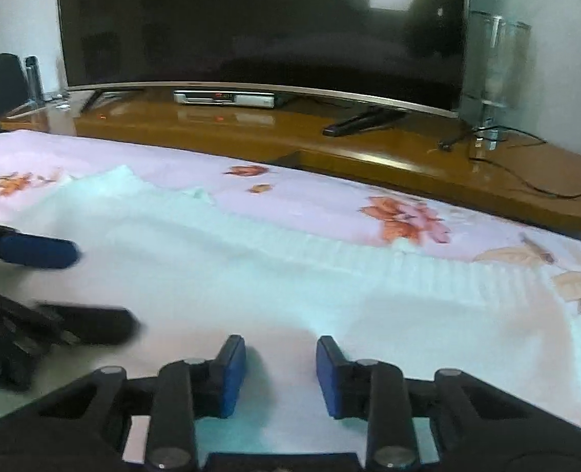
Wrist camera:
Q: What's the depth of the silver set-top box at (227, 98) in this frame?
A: 868 mm
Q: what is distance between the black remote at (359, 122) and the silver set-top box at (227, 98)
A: 341 mm
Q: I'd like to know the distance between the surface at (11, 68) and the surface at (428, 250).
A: 2300 mm
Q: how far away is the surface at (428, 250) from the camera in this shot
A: 238 mm
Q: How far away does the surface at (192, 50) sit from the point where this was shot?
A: 831 mm
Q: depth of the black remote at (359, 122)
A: 713 mm
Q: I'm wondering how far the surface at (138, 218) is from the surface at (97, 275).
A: 67 mm
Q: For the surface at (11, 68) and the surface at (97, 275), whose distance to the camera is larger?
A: the surface at (11, 68)
